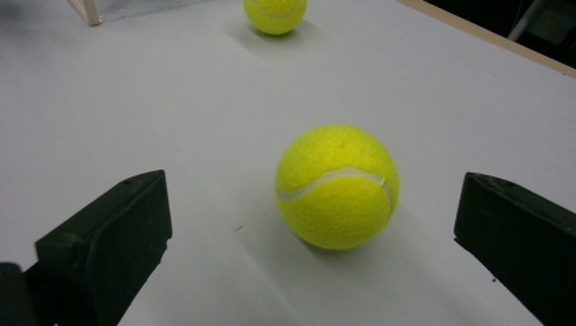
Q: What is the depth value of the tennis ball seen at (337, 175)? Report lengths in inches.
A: 5.1 inches
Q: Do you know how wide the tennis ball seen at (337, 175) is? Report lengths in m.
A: 0.060 metres
